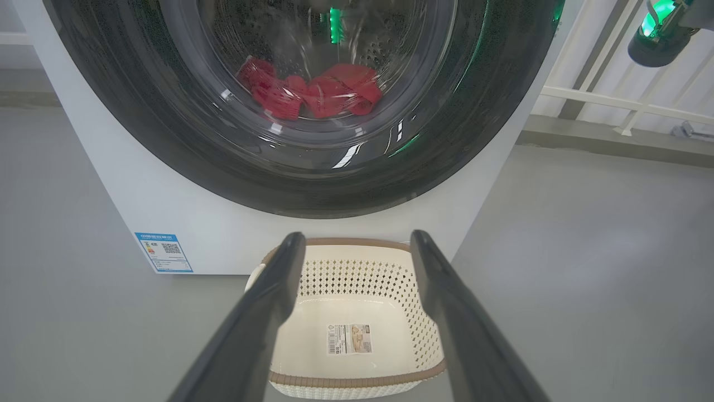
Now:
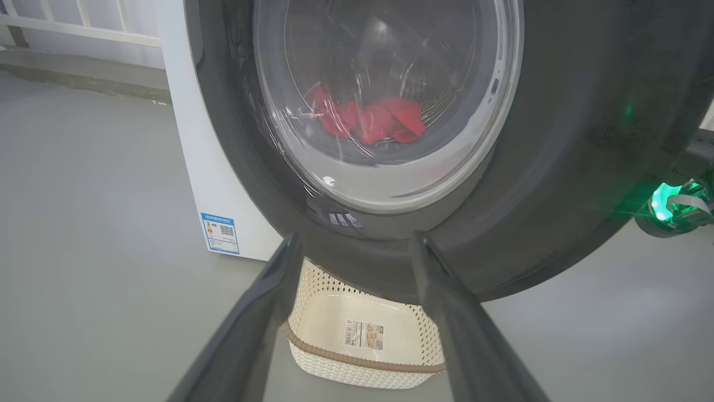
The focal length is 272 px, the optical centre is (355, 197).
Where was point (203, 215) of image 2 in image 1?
[138, 235]
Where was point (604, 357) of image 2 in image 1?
[597, 314]
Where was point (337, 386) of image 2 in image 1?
out of view
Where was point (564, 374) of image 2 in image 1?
[561, 341]
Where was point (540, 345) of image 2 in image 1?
[533, 314]
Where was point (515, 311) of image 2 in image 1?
[503, 283]
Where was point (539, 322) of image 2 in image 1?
[529, 290]
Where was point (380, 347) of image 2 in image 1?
[368, 349]
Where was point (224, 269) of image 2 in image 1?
[179, 292]
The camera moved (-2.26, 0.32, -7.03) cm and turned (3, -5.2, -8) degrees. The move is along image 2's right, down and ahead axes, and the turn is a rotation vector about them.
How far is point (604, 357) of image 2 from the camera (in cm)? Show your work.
Same point in image 1: (597, 314)
Lens distortion: too large to triangulate
Estimated depth ~ 58.4 cm
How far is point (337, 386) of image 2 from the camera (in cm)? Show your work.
Same point in image 1: out of view, so can't triangulate
Estimated depth ~ 46.4 cm
